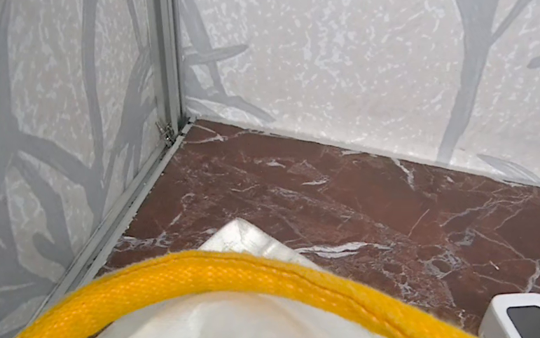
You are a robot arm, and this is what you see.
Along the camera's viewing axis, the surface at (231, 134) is 0.653 metres out.
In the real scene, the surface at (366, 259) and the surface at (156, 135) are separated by 0.359 metres, point to point.
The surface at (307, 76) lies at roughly 0.655 metres from the camera.
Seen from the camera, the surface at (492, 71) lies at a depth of 0.596 metres.
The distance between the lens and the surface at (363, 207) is 0.555 metres.
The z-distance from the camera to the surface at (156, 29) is 0.633 metres.
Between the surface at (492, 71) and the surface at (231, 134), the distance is 0.334 metres.
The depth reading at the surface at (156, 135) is 0.695 metres.
